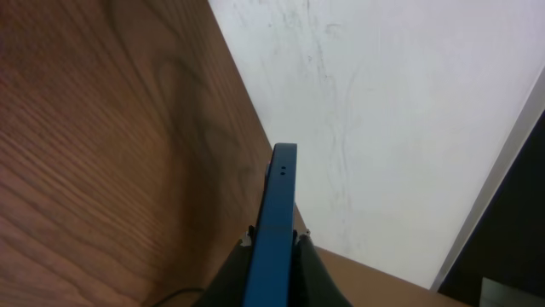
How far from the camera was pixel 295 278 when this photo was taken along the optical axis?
0.069 metres

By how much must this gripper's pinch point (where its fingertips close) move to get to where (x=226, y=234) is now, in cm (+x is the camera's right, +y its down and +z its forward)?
(-8.7, 11.3, 40.4)

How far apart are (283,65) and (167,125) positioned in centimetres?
17.4

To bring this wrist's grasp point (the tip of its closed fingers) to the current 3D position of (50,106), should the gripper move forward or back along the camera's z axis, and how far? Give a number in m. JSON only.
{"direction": "forward", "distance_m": 0.141}

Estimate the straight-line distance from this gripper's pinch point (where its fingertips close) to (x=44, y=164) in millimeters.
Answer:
251

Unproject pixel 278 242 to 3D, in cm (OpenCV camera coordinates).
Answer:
(0.1, 2.4, 7.4)

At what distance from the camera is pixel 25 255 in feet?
0.802

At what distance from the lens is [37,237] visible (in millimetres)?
250

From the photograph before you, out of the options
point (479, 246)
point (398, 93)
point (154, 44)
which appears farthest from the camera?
point (479, 246)

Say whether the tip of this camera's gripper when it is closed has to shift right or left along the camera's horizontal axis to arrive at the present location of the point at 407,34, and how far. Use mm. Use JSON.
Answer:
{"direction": "right", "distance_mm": 132}

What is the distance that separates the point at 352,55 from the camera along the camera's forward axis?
0.318 metres

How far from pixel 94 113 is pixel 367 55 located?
0.292 metres

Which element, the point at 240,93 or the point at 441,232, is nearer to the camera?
the point at 240,93

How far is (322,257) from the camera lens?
2.993 ft

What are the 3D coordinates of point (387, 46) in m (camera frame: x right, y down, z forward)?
(0.119, -0.113, 0.289)

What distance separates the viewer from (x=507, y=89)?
0.264 metres

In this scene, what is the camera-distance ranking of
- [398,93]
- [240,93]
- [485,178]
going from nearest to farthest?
[398,93] < [485,178] < [240,93]

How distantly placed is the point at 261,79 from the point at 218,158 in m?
0.139

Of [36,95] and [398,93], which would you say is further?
[398,93]

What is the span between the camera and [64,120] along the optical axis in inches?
9.74

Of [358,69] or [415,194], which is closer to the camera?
[358,69]

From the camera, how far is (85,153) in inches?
10.57

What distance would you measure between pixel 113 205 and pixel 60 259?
0.221 feet

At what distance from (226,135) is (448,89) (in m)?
0.303

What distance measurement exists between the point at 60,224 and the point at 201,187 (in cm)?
18.2

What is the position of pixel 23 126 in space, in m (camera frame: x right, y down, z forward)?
(-0.206, -0.022, 0.224)

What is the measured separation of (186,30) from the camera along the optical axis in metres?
0.335
